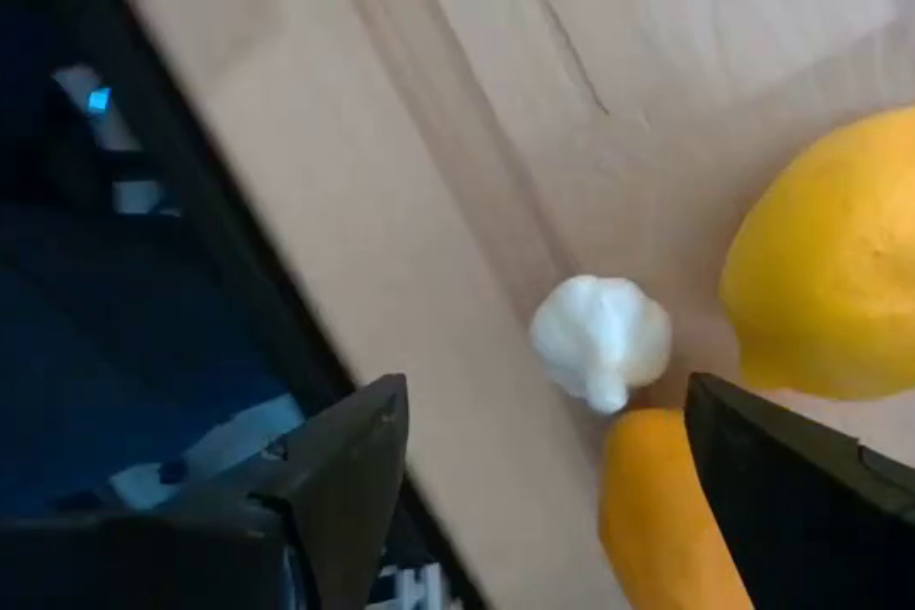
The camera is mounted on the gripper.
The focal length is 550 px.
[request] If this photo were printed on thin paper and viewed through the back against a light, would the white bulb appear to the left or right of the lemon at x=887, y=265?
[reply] right
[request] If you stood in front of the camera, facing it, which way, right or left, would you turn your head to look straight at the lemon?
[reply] left
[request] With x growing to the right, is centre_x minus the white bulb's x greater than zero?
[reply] no
